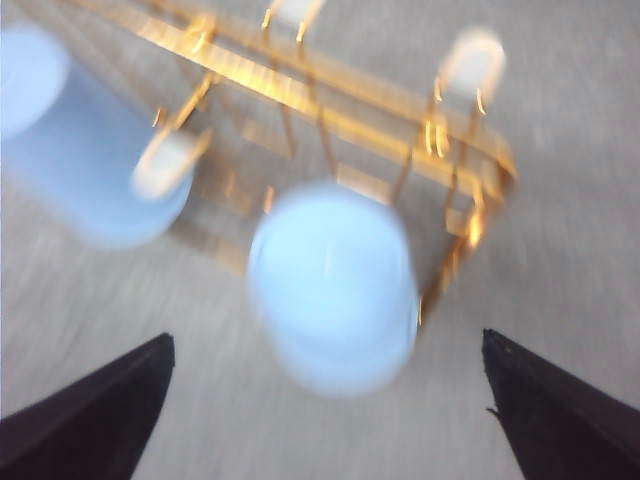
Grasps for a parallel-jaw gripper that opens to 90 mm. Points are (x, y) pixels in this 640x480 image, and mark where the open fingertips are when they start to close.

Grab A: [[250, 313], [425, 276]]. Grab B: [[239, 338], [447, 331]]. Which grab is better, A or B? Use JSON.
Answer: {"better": "A", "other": "slips"}

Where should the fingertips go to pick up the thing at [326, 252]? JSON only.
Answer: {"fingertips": [[251, 344], [423, 236]]}

